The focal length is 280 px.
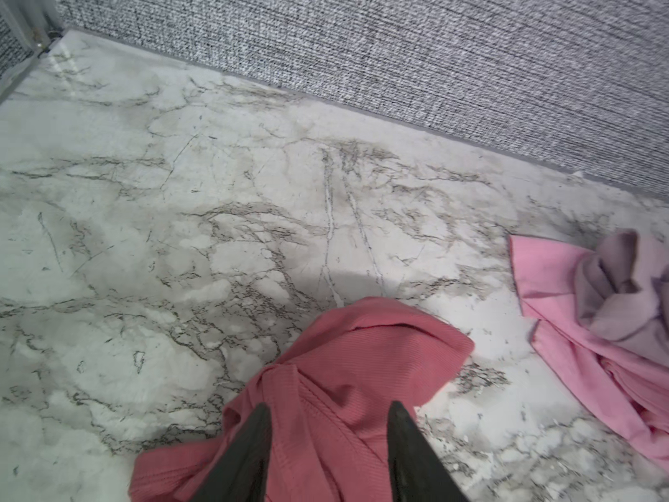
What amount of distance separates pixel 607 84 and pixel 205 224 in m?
0.553

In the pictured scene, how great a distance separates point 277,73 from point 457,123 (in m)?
0.287

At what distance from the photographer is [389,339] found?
202 mm

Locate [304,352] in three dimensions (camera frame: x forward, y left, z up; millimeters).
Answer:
(201, 22, -69)

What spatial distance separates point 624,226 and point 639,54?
0.718 ft

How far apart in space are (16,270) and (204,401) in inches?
7.14

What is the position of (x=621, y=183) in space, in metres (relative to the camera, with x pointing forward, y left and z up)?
(0.526, -0.520, 0.115)

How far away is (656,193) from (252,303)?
29.47 inches

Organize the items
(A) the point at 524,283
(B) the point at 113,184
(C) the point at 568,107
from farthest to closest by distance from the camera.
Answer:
(C) the point at 568,107, (A) the point at 524,283, (B) the point at 113,184

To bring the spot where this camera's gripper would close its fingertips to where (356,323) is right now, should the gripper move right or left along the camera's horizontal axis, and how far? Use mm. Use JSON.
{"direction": "right", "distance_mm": 19}

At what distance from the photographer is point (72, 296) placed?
8.63 inches

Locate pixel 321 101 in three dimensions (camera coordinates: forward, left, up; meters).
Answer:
(0.398, 0.019, 0.195)

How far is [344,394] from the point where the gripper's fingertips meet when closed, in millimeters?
98

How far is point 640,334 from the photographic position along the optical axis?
27.4 centimetres

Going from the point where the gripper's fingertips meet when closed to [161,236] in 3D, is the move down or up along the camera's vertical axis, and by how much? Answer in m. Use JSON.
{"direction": "up", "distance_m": 0.065}

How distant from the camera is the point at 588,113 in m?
0.435

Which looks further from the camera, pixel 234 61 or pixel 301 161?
pixel 234 61

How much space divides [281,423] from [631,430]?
34.3cm

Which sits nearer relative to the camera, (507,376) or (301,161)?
(507,376)

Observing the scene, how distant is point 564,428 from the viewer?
0.277m

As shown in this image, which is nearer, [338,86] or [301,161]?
[301,161]

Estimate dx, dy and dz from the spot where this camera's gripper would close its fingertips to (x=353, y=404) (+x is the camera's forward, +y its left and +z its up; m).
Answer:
(0.087, -0.015, -0.040)

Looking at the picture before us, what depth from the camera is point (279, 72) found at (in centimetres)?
40.2

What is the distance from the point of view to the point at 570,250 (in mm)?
359

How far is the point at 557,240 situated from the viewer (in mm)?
394

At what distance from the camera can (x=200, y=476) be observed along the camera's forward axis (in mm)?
174

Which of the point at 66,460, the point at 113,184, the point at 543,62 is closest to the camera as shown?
the point at 66,460
